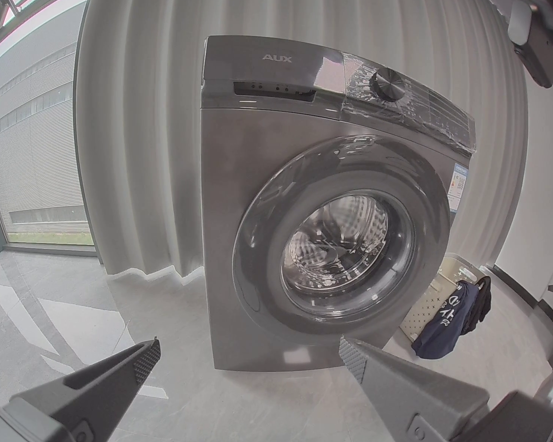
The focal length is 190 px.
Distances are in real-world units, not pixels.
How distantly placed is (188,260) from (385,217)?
2.865 feet

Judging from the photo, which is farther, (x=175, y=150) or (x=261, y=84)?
(x=175, y=150)

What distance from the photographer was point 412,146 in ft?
1.068

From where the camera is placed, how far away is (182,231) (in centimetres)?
84.2

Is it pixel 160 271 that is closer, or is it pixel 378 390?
pixel 378 390

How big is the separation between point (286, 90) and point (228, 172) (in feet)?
0.504

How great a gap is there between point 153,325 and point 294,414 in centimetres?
62.7

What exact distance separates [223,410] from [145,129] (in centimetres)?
108.2

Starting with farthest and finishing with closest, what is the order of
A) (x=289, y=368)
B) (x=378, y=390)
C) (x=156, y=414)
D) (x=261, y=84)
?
(x=289, y=368), (x=156, y=414), (x=261, y=84), (x=378, y=390)

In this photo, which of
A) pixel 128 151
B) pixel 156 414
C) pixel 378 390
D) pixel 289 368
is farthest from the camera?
pixel 128 151

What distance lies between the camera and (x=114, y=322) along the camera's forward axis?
57.3 cm

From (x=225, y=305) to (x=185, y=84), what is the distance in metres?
0.836

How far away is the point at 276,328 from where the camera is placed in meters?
0.408

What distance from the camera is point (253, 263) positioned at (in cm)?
32.9

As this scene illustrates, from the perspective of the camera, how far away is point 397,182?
350 millimetres

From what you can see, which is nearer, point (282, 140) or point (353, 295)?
point (282, 140)

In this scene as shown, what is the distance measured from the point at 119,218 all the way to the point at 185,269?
43.5cm

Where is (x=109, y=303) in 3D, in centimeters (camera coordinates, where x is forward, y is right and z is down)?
(65.3, -77.8, 37.8)

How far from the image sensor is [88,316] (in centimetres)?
54.8

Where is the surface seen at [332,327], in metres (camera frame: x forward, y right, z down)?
(0.449, 0.151, 0.267)

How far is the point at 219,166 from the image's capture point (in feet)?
0.977

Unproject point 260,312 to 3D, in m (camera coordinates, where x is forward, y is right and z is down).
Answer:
(0.376, -0.030, 0.190)

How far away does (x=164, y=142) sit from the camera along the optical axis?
0.699 meters
